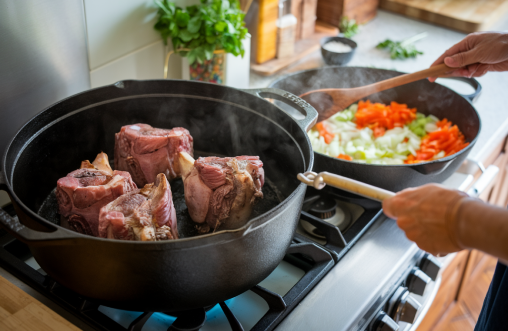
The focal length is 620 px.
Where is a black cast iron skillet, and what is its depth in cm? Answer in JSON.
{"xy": [399, 94], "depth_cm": 93.3}
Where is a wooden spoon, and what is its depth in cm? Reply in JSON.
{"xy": [353, 95], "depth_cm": 82.4}
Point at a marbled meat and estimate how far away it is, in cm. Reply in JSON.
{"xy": [222, 189], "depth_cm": 66.0}
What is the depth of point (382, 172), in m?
0.712
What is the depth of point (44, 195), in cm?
70.1
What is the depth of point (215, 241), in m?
0.541
